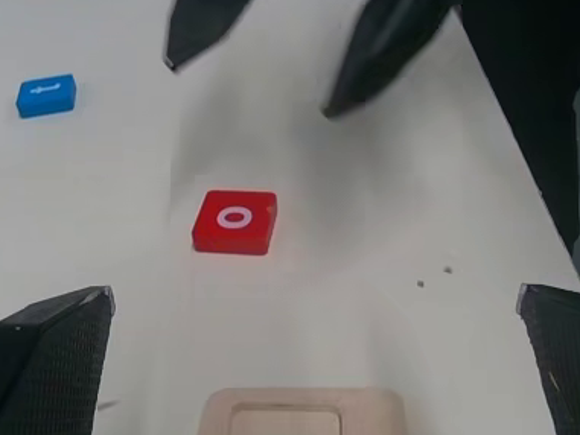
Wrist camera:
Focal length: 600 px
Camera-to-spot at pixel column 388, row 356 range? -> The spot at pixel column 388, row 356 sits about 0.197 meters away.
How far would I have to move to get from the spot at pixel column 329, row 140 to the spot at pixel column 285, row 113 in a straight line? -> 0.037 meters
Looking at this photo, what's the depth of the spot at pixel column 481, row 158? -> About 0.277 meters.
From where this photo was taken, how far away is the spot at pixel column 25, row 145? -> That's 0.320 meters.
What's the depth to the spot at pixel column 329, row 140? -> About 0.298 meters.
